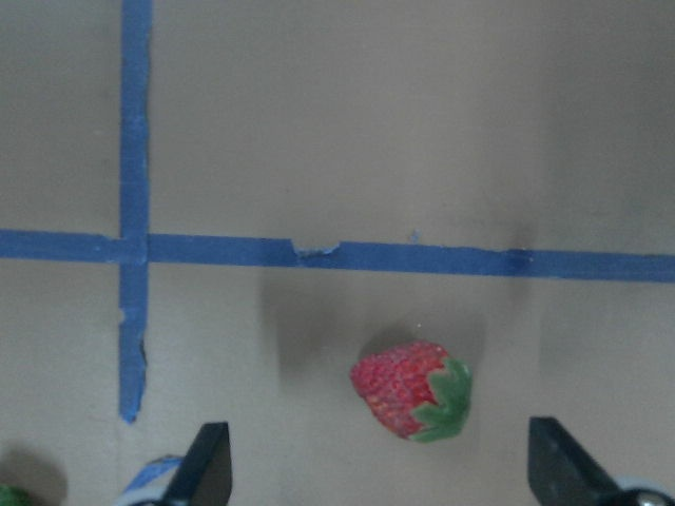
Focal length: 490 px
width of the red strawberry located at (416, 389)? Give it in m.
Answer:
Approximately 0.033 m
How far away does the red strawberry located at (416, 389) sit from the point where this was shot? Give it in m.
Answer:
Approximately 0.149 m
